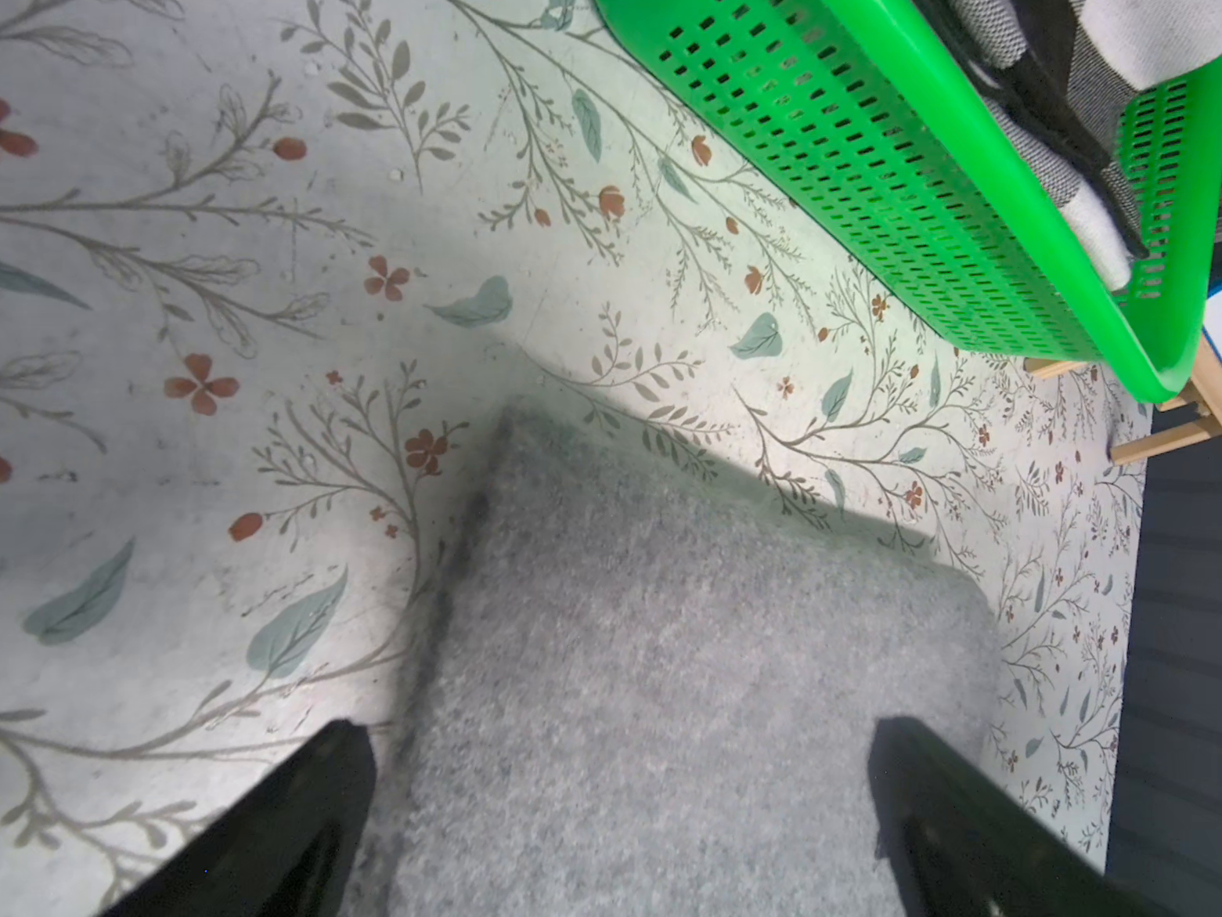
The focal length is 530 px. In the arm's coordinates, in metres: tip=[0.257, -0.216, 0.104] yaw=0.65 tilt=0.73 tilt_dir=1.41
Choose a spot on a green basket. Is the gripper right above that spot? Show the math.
Green basket: pixel (812, 66)
Where the gripper would land: (490, 636)
Offset right in the picture ≈ 0.087 m
Offset up in the picture ≈ 0.160 m
Picture right, in the arm's axes = (cos(yaw), sin(yaw)) = (cos(0.65), sin(0.65)) = (0.796, 0.605)
Picture up, in the arm's axes = (-sin(yaw), cos(yaw)) = (-0.605, 0.796)
Move = offset right * picture right + offset up * picture up = 0.087 * (0.796, 0.605) + 0.160 * (-0.605, 0.796) = (-0.028, 0.180) m
Goal = tip + move = (0.257, -0.216) + (-0.028, 0.180) = (0.229, -0.036) m
Length of the move = sqrt((-0.028)^2 + 0.180^2) = 0.182 m
Lined up (within 0.02 m)? 0.182 >= 0.02, so no
